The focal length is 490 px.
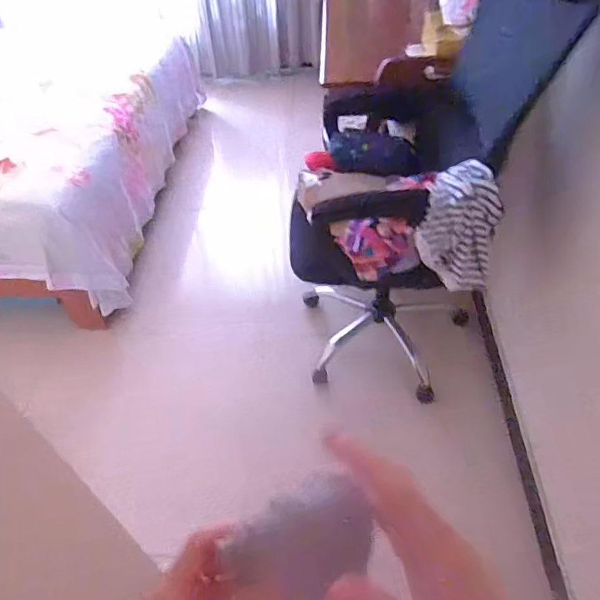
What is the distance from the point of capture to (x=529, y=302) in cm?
144.9

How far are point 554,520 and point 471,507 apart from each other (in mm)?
319

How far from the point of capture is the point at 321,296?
1850 millimetres

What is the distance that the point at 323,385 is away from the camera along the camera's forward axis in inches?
64.77

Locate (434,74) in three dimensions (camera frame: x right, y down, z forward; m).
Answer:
(0.398, -0.660, 1.525)

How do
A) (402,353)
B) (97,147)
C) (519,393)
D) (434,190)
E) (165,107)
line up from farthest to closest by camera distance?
(165,107)
(97,147)
(402,353)
(519,393)
(434,190)

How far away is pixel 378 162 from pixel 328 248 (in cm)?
28.5

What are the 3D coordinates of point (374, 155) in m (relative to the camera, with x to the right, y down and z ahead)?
(0.206, -0.394, 1.407)

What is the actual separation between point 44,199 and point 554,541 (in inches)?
71.15

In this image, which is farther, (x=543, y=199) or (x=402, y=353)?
(x=402, y=353)

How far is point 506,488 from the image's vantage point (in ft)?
4.988

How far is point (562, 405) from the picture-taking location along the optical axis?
130.3cm

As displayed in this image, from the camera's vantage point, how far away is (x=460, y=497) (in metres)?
1.536

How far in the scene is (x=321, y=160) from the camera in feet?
4.799

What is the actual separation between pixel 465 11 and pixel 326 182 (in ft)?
2.140

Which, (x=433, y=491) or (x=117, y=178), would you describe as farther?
(x=117, y=178)

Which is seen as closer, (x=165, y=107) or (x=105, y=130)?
(x=105, y=130)

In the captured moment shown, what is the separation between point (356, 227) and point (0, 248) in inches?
45.07

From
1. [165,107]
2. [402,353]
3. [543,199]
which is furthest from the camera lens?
[165,107]

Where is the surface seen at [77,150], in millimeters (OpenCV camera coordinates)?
(-842, -561, 1901)

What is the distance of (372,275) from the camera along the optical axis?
1238 mm

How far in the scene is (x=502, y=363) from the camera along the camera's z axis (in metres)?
1.598

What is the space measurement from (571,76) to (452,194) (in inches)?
14.95
